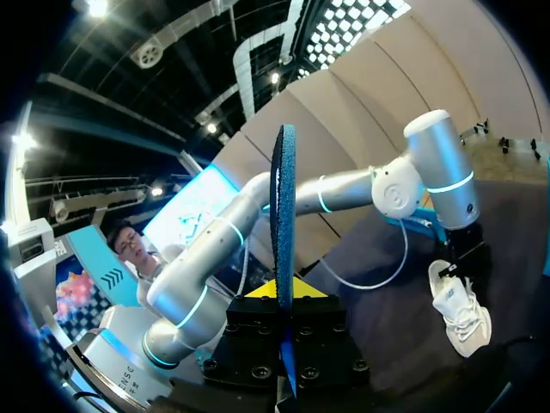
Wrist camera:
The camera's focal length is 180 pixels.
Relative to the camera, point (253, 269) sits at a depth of 2.21 meters.
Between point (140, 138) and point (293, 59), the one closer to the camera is point (140, 138).
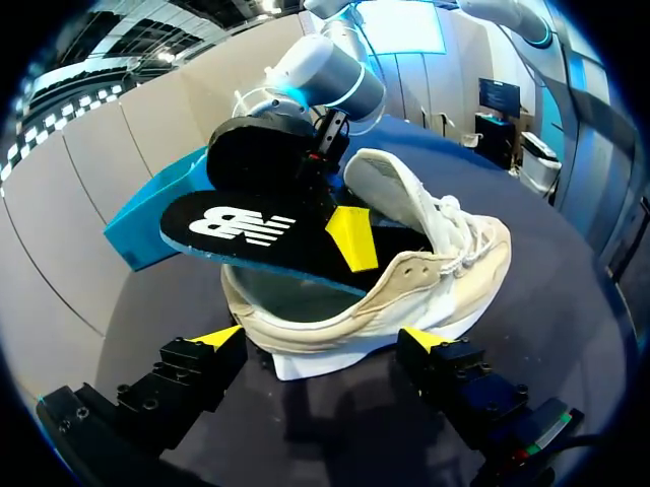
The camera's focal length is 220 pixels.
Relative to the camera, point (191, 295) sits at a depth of 0.29 meters.
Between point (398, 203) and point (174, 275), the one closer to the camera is point (398, 203).
